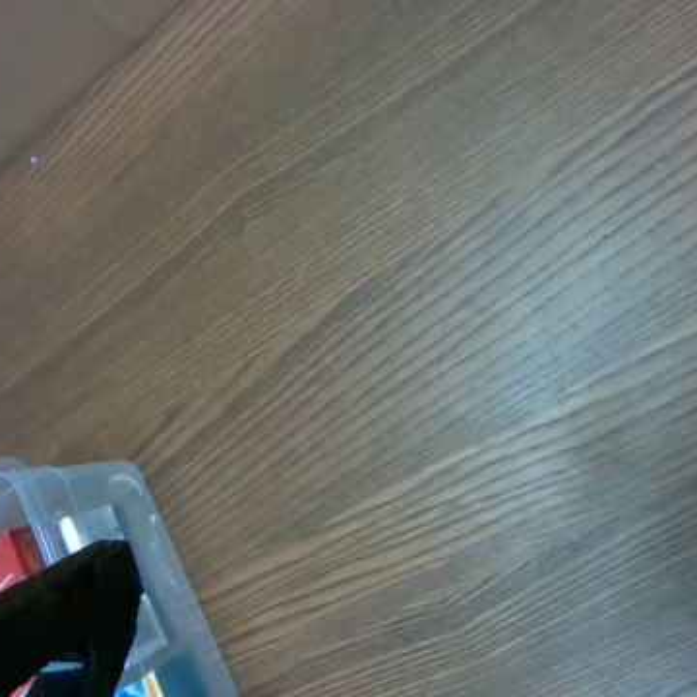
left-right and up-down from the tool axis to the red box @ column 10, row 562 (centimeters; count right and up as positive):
[-26, -21]
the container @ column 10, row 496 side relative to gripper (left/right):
left
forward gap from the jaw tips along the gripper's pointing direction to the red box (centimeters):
22
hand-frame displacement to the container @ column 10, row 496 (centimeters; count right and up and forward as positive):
[-26, -17, 24]
